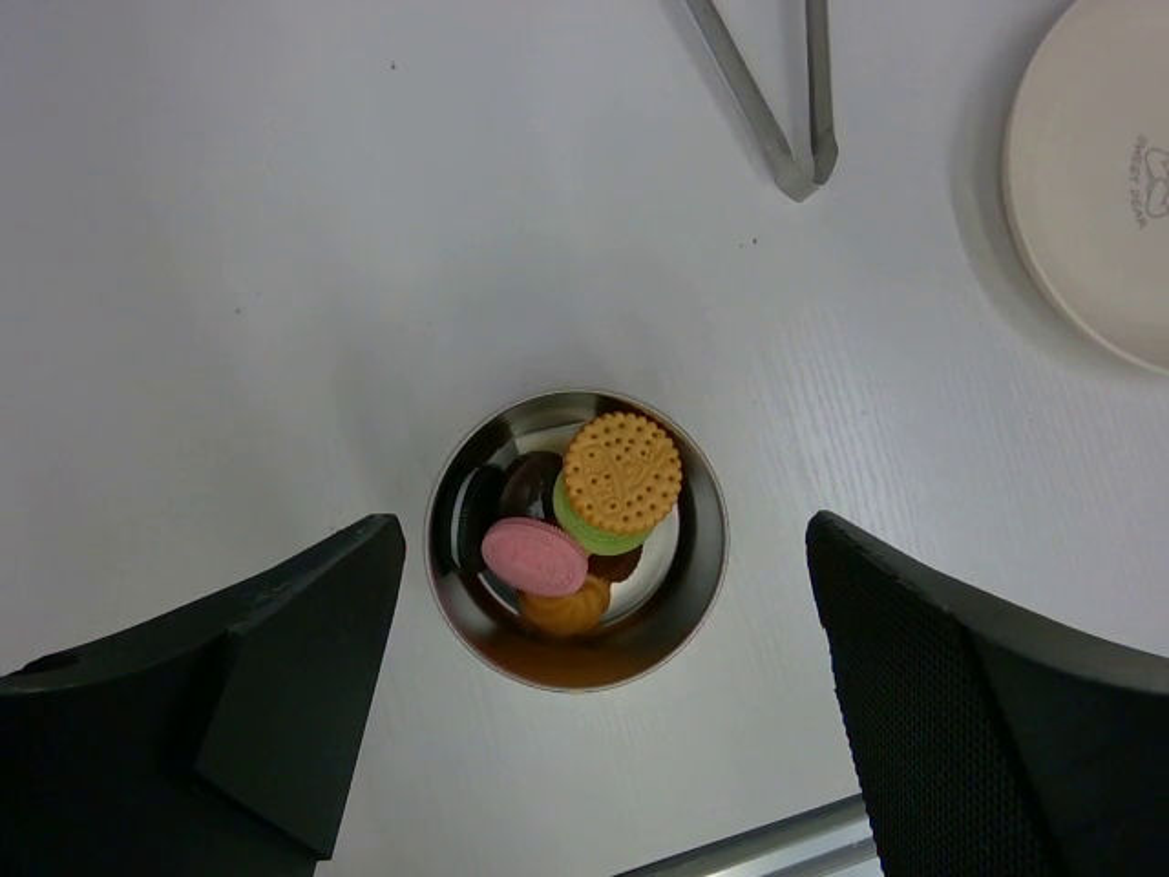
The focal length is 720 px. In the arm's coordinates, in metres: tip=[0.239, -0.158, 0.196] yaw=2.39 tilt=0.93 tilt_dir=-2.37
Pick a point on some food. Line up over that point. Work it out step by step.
Food: at (623, 464)
Where the gripper would land: (579, 508)
Offset right in the image ≈ 0.017 m
Offset up in the image ≈ 0.016 m
Image right, in the arm's axes = (cos(yaw), sin(yaw)) = (cos(2.39), sin(2.39)) = (-0.731, 0.683)
Image up, in the arm's axes = (-sin(yaw), cos(yaw)) = (-0.683, -0.731)
Move = offset right * image right + offset up * image up = 0.017 * (-0.731, 0.683) + 0.016 * (-0.683, -0.731) = (-0.023, 0.000) m
New position = tip + move = (0.239, -0.158) + (-0.023, 0.000) = (0.216, -0.158) m
Length of the move = sqrt((-0.023)^2 + 0.000^2) = 0.023 m
Lined up already (within 0.02 m)? 0.023 >= 0.02, so no
